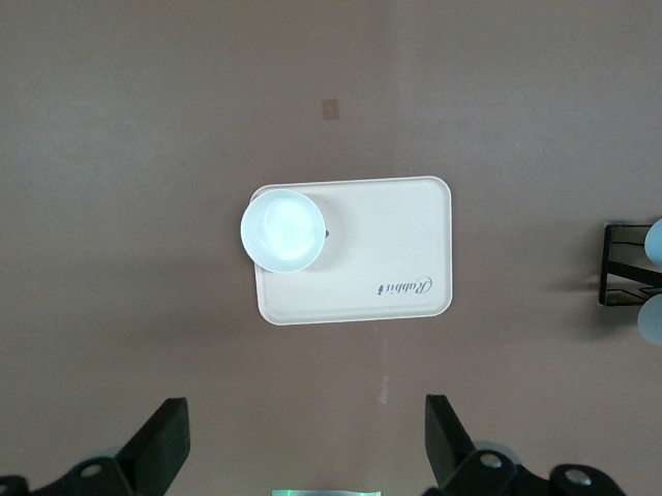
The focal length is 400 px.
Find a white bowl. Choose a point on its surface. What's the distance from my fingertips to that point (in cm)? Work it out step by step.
Where the fingertips would meet: pixel (309, 403), depth ≈ 16.4 cm
White bowl: pixel (283, 231), depth ≈ 60.2 cm
Ahead = object depth - fingertip depth = 60.2 - 16.4 = 43.8 cm
Right of the fingertips ≈ -6.5 cm
Down from the fingertips ≈ -9.3 cm
Total distance = √(ahead² + right² + down²) = √(43.8² + (-6.5)² + (-9.3)²) = 45.2 cm
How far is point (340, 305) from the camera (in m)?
0.639
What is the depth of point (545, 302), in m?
0.644
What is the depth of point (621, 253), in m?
0.627
